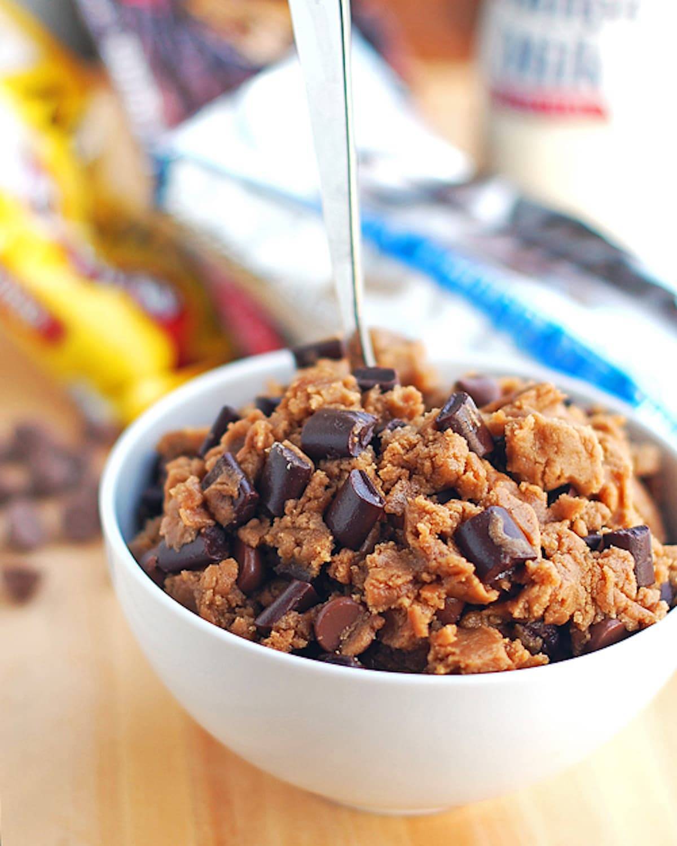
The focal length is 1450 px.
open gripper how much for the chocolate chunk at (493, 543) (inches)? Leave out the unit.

0.5

